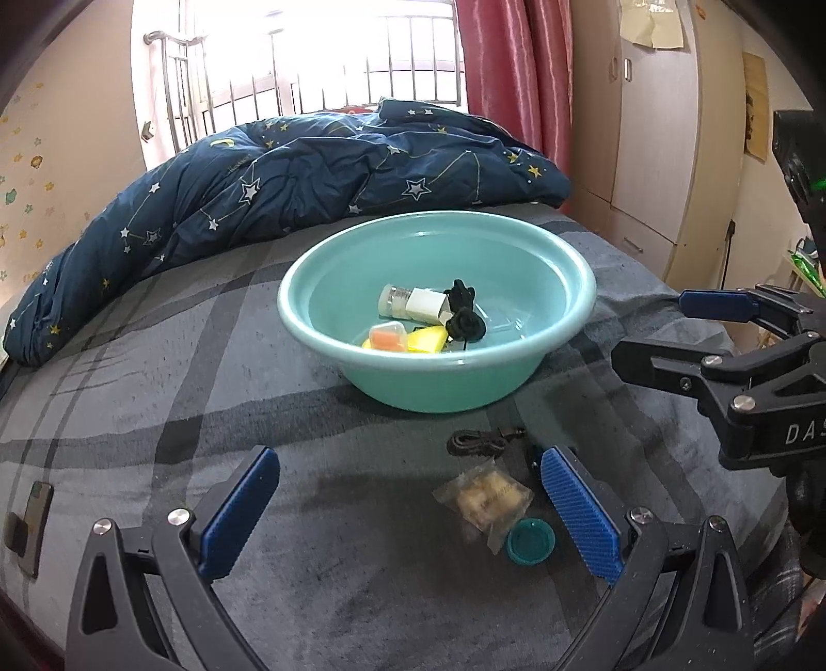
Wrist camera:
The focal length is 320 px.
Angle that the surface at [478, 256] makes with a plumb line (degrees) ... 20
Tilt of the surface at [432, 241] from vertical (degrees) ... 27
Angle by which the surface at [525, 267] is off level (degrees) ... 76
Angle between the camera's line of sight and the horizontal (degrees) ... 40
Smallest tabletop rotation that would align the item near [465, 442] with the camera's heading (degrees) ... 85
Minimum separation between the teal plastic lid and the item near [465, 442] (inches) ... 2.1
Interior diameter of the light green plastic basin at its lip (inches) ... 10.1
